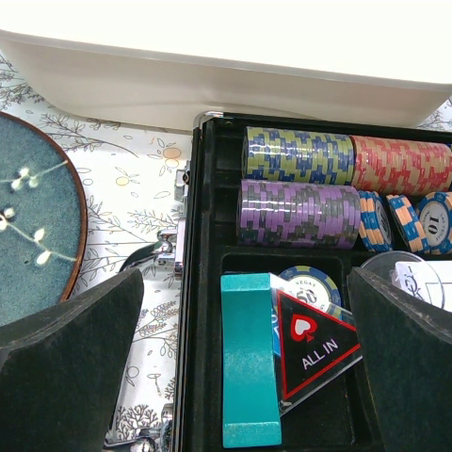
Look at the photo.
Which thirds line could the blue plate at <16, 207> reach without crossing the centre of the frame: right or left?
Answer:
Left.
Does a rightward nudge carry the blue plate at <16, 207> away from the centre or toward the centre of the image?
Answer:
Toward the centre.
